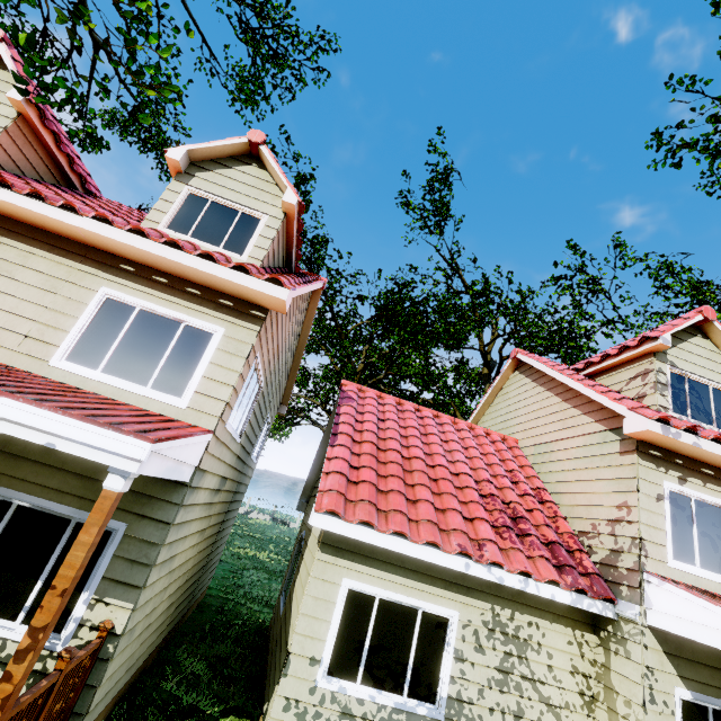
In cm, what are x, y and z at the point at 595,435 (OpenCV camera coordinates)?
(499, 159, 766)

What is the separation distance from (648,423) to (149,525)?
7.97 m

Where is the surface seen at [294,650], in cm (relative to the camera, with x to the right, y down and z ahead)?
(-97, 426, 529)

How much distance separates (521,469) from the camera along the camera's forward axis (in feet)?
29.5

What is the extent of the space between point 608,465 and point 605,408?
1237 millimetres

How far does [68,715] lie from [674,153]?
57.4 ft

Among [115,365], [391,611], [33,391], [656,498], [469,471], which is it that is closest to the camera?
[33,391]

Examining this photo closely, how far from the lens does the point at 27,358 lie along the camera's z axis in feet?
16.8

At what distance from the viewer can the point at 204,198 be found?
6691 millimetres

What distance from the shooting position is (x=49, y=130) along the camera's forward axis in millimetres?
6863

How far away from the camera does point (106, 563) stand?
14.7 ft

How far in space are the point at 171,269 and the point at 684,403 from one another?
994 cm

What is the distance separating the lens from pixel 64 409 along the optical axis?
3.37 m

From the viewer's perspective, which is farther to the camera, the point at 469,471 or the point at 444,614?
the point at 469,471

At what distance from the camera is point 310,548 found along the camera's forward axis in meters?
6.76

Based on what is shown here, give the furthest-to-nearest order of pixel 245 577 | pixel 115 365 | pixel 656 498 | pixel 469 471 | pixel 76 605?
1. pixel 245 577
2. pixel 469 471
3. pixel 656 498
4. pixel 115 365
5. pixel 76 605

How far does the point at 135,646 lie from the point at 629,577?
764 centimetres

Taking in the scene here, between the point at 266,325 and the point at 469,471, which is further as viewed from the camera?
the point at 469,471

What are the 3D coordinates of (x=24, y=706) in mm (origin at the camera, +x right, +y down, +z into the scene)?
(-2822, 2907, 3025)

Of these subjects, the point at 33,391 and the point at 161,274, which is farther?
the point at 161,274

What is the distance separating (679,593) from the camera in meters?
5.20

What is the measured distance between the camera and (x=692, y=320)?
763 centimetres

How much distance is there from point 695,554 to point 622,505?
1266 millimetres
